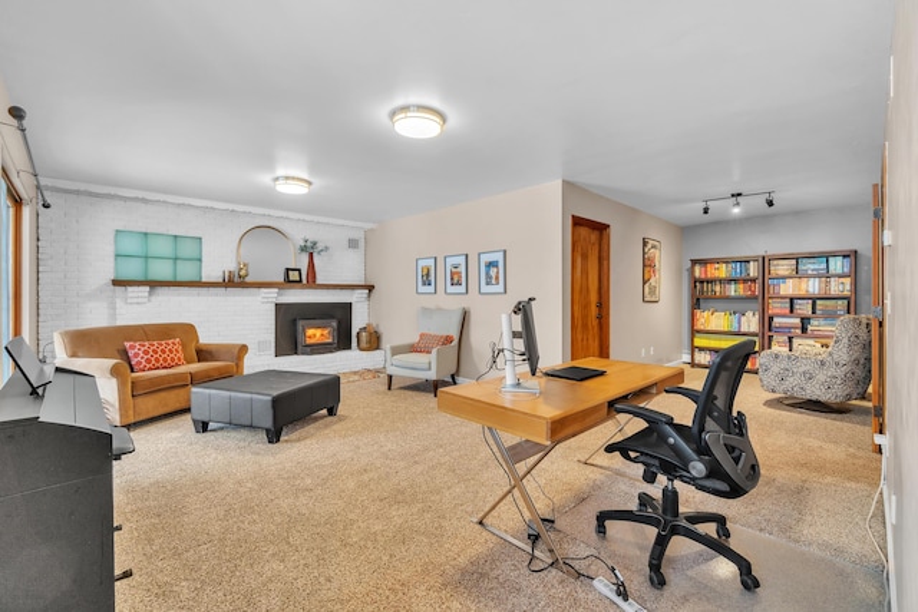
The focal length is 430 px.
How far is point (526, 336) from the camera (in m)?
1.958
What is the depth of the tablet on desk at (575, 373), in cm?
229.8
